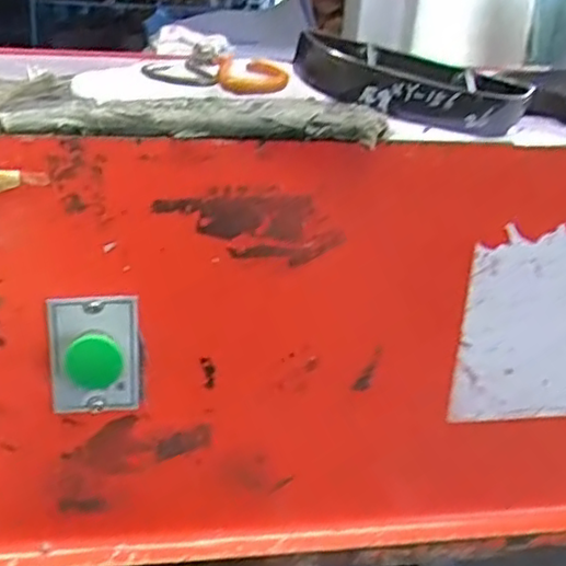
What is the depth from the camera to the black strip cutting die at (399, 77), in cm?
55.0
